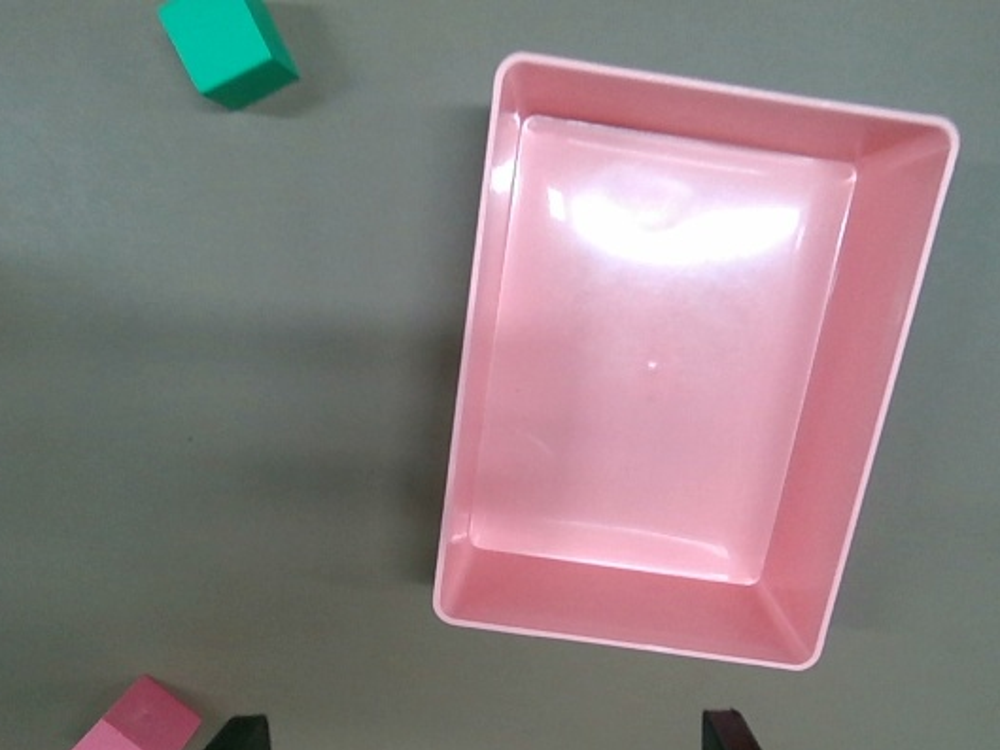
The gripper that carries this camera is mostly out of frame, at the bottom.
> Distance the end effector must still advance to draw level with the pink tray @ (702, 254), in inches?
13.1 inches
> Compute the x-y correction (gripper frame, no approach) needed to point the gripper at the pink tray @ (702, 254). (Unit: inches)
Right 4.9 inches and up 6.1 inches
